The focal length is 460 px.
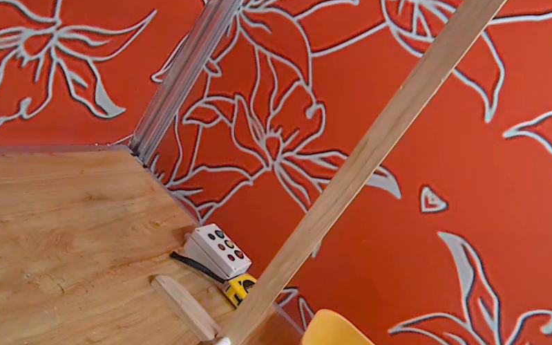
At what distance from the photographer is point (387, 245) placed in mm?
711

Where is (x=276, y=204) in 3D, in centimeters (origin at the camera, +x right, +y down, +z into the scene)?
(0.1, 5.3, 77.9)

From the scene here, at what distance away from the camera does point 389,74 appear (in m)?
0.70

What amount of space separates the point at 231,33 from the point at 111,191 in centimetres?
31.8

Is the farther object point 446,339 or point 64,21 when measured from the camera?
point 446,339

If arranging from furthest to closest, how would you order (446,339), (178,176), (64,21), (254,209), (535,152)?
(178,176) > (254,209) > (446,339) > (535,152) > (64,21)

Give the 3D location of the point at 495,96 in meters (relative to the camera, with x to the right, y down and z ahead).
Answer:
(0.295, -0.093, 0.644)

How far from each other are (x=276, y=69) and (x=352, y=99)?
0.13 m

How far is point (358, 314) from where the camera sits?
73.4 centimetres

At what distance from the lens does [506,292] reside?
64.9cm

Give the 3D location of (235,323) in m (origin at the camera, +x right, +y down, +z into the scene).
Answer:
(-0.046, 0.162, 0.517)

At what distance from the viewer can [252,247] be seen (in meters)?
0.80

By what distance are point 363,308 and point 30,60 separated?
1.876 ft

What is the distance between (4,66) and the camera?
0.55 metres

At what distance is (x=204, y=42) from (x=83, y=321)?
1.597ft

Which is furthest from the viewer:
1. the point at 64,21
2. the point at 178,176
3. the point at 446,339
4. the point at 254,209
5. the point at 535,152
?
the point at 178,176

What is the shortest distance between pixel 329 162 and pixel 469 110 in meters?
0.21

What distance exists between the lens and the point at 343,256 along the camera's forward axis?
2.425 ft

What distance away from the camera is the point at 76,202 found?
1.931 feet

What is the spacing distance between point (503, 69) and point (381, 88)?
162mm

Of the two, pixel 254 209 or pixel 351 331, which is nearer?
pixel 351 331

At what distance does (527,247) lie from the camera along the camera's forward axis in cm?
63.6
